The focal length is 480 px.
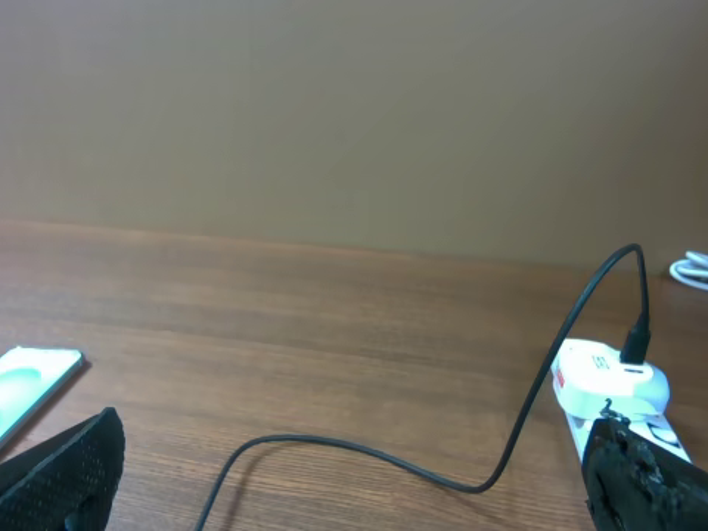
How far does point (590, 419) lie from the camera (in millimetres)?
326

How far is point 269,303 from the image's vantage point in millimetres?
509

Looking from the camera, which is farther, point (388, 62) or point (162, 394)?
point (388, 62)

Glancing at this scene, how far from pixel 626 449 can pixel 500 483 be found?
25.9cm

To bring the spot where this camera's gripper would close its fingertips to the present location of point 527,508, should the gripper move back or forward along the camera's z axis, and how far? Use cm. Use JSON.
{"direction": "forward", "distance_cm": 19.9}

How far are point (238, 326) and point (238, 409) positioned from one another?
116mm

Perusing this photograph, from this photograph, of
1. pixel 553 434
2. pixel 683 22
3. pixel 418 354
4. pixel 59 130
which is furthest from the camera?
pixel 59 130

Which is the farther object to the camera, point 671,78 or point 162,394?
point 671,78

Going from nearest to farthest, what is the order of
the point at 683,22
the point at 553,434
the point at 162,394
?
the point at 553,434
the point at 162,394
the point at 683,22

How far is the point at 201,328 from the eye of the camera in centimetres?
46.1

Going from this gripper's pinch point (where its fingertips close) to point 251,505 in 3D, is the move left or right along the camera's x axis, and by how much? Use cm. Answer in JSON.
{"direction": "left", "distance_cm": 6.2}

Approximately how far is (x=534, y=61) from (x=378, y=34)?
0.175 m

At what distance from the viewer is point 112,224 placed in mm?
686

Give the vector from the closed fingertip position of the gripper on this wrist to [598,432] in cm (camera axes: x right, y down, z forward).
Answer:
(4.7, -0.3, -0.4)

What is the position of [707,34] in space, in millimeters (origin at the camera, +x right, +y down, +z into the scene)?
(368, -240, 492)

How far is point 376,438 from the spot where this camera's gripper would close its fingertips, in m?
0.264

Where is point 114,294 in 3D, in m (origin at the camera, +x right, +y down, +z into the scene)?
(-0.258, 0.031, 0.514)

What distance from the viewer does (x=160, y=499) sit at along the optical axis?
290 millimetres

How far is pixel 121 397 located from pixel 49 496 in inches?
13.10

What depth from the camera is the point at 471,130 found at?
0.565 m

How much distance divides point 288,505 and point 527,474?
15.8cm

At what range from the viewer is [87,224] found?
0.690 metres

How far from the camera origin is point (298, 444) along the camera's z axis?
0.334m

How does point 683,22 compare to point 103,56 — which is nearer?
point 683,22

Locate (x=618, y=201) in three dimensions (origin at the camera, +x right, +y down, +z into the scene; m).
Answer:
(0.323, -0.078, 0.578)

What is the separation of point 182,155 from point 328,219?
0.208 metres

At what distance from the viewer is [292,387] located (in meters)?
0.389
